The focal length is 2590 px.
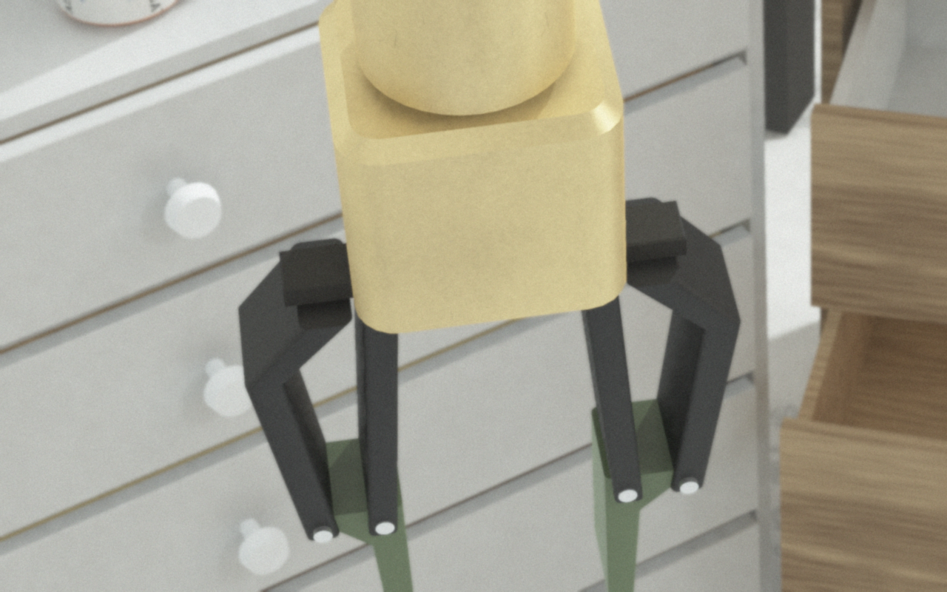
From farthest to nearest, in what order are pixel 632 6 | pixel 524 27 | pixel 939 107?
1. pixel 939 107
2. pixel 632 6
3. pixel 524 27

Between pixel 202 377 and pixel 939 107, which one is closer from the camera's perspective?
pixel 202 377

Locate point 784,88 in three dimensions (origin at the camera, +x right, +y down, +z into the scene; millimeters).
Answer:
(252, -168, 2094)

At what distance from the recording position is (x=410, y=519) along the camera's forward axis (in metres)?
1.488

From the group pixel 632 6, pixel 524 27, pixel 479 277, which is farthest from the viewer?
pixel 632 6

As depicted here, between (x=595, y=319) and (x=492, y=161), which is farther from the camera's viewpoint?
(x=595, y=319)

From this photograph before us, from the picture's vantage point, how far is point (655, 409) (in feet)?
2.097

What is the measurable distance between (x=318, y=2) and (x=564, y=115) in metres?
0.752

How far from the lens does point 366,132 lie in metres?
0.519

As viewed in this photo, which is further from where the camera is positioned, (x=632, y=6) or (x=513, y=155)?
(x=632, y=6)

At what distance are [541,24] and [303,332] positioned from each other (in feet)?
0.333

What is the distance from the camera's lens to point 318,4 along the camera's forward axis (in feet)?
4.131

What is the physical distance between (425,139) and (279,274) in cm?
8.2

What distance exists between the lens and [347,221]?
537 mm

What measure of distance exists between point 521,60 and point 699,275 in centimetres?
9.5

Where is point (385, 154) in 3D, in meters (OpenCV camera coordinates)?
(-0.018, -0.028, 0.518)

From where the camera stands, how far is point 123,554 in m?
1.393

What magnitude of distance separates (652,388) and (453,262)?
99.1cm

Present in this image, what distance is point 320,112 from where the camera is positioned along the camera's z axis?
4.208 feet

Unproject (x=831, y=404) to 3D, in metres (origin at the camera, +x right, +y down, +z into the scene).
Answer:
(0.216, 0.065, 1.559)

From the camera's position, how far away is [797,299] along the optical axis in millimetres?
1981

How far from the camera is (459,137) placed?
0.519 meters

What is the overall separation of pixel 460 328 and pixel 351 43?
0.883 m
